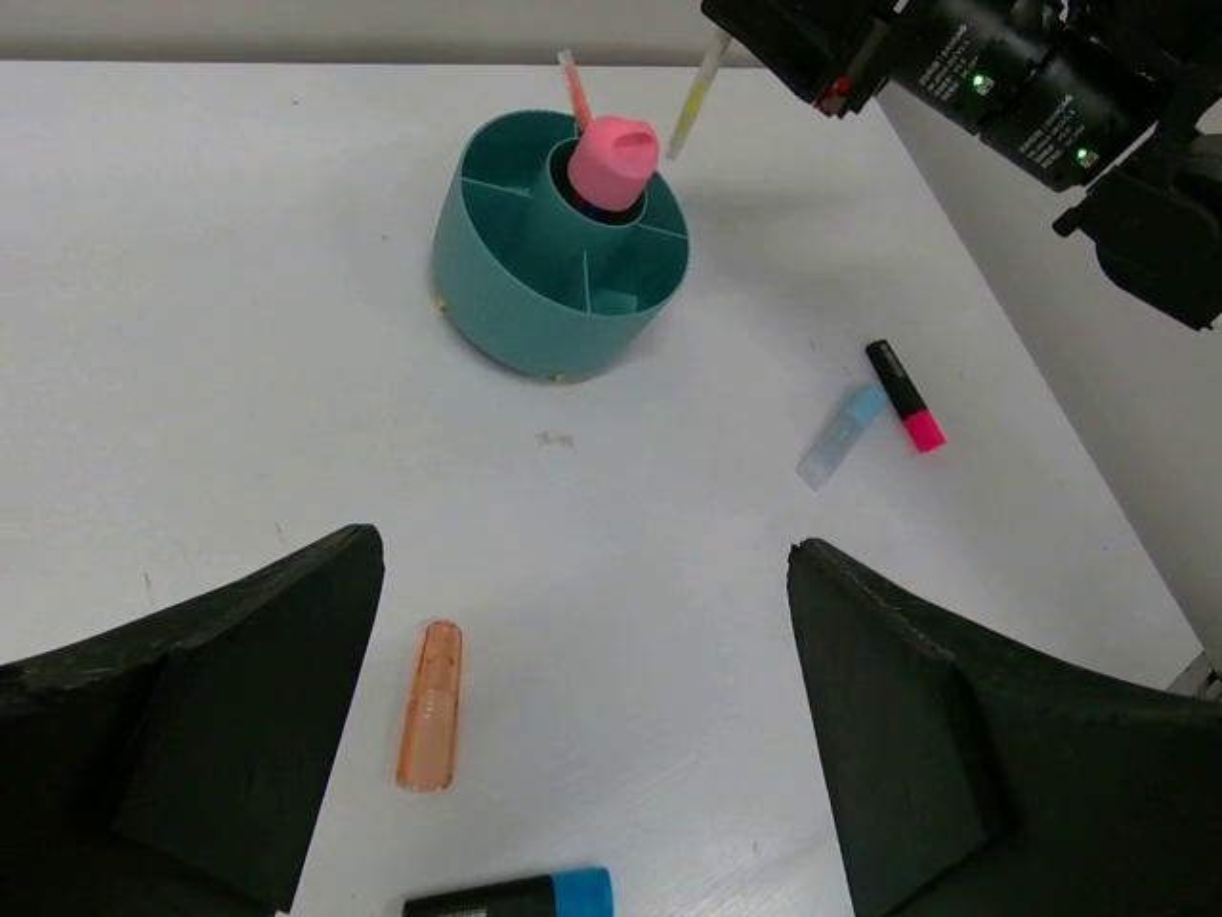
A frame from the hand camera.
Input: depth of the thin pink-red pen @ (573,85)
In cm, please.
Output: 45.6 cm
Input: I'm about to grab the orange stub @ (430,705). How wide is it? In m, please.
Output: 0.027 m
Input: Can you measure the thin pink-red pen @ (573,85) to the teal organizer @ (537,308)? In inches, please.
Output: 6.0 in
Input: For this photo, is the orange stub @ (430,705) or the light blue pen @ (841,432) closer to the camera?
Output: The orange stub
